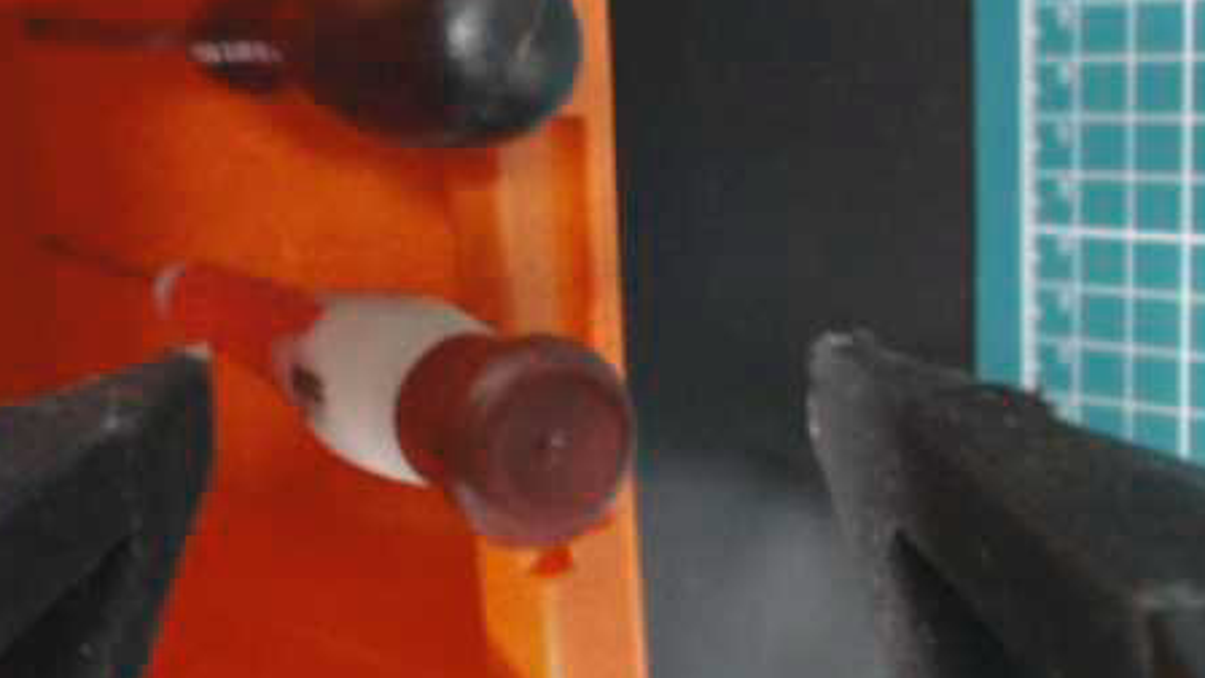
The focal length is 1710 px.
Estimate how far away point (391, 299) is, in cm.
17.6
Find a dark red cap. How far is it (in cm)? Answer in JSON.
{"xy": [515, 426], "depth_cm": 14.8}
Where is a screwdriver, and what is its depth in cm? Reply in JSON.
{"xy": [439, 39], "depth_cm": 14.7}
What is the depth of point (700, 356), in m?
0.367
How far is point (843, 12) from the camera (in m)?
0.329
